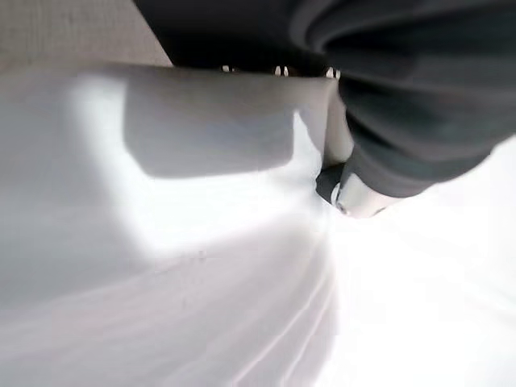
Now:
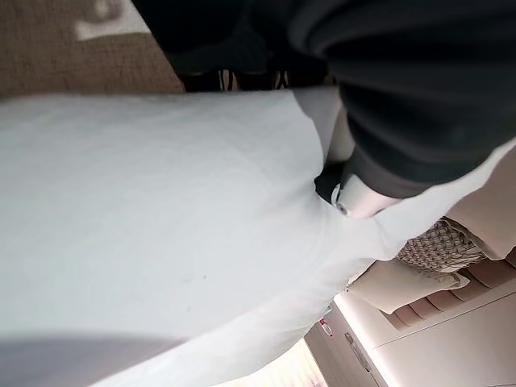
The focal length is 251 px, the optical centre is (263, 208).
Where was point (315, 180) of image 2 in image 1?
moved
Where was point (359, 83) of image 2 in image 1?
on the gripper
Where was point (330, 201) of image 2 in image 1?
moved
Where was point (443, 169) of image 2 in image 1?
on the gripper
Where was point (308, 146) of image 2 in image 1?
moved
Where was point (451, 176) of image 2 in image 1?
on the gripper
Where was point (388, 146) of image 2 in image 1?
on the gripper
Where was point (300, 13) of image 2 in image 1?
on the gripper
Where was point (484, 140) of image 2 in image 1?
on the gripper
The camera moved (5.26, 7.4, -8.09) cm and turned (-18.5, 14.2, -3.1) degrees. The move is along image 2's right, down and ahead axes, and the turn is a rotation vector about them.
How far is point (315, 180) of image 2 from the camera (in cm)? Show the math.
Match in image 1: it moved, so can't triangulate
Depth by eye ~ 13.6 cm
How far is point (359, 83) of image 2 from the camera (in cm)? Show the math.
Match in image 1: it moves with the camera, so can't triangulate
Depth by eye ~ 6.7 cm
